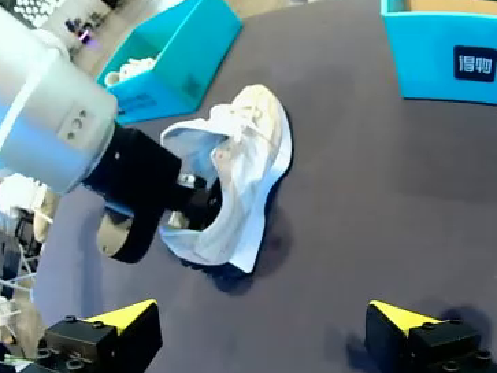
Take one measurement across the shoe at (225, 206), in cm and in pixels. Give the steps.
Actual size ≈ 21.2 cm
Endpoints: (224, 265), (227, 104)
Size in the image = sqrt((227 - 224)^2 + (265 - 104)^2) = 161 px
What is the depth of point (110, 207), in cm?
25.0
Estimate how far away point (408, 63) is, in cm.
29.4
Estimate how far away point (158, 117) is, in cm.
64.6
